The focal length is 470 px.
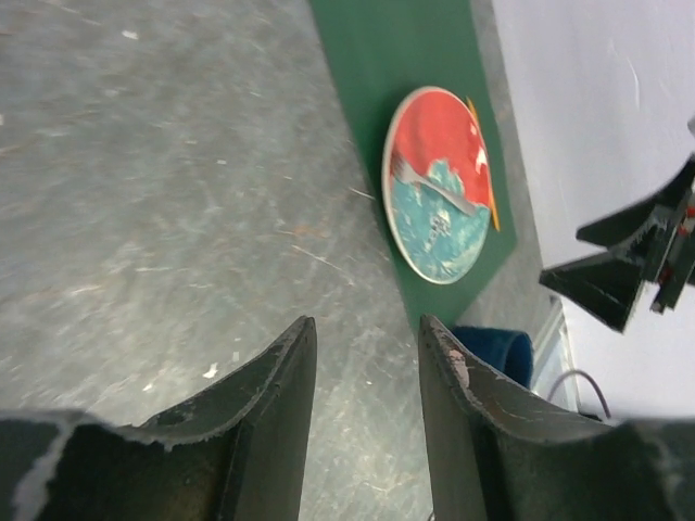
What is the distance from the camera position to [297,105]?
1.319 feet

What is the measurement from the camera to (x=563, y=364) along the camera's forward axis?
90.0 cm

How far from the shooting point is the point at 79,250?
0.938 ft

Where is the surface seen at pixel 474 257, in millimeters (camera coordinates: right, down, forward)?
(157, -3, 575)

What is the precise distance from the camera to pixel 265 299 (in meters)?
0.38

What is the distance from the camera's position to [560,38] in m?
0.66

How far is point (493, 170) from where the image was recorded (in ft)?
2.19

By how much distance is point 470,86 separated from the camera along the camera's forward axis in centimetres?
61.6

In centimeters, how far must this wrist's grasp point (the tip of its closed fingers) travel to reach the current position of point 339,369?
31.1

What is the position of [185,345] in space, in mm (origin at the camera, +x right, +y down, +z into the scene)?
(-114, 60, 335)

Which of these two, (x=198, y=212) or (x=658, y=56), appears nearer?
(x=198, y=212)

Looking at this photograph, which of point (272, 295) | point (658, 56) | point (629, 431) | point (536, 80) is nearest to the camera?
point (629, 431)

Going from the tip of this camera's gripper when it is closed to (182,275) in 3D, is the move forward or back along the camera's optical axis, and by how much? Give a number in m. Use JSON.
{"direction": "forward", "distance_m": 0.184}

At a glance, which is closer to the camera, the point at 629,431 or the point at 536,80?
the point at 629,431

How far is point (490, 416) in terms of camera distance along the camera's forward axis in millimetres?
70

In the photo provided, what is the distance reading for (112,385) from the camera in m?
0.30

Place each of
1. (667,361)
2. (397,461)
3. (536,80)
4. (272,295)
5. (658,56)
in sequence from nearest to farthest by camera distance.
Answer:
1. (272,295)
2. (397,461)
3. (658,56)
4. (536,80)
5. (667,361)

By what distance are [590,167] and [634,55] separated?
17.0 cm

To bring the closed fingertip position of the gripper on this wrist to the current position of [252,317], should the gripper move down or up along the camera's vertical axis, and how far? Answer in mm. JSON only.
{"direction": "down", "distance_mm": 26}

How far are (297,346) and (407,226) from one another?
0.40 metres

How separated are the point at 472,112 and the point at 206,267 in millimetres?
433

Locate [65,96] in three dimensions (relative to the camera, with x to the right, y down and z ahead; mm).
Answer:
(-163, -95, 278)

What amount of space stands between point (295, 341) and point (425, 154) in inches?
17.21

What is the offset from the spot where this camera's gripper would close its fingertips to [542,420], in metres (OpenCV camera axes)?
(0.023, 0.004, -0.082)

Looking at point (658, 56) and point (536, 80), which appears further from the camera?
point (536, 80)

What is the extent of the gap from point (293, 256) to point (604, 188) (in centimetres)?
56.6

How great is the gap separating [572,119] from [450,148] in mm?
281
